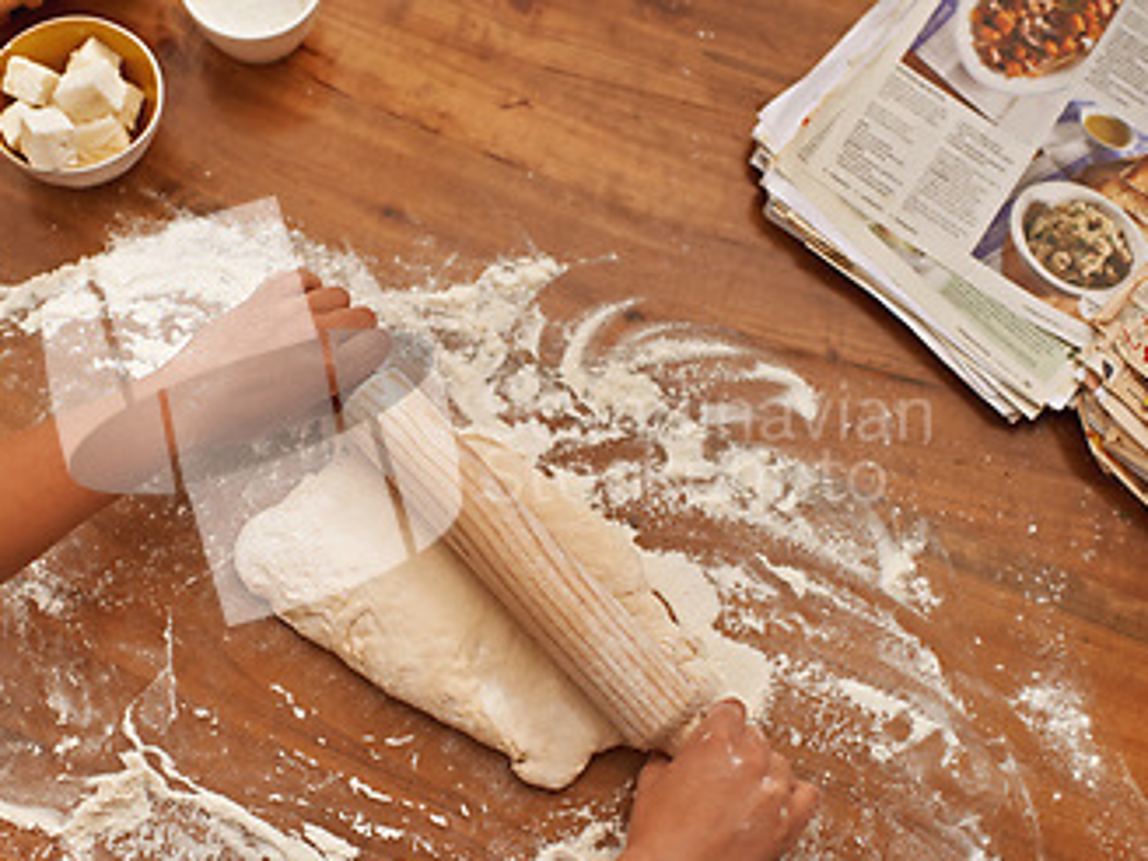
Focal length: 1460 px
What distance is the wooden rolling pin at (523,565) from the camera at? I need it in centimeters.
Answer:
80.9 centimeters
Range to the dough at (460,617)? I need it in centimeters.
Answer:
84.9 centimeters
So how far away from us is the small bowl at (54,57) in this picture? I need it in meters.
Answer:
0.885 meters
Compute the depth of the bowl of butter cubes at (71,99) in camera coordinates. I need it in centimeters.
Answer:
85.3 centimeters
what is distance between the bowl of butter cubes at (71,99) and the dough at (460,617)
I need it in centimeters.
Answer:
37.8 centimeters
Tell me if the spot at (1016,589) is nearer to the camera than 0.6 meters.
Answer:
no
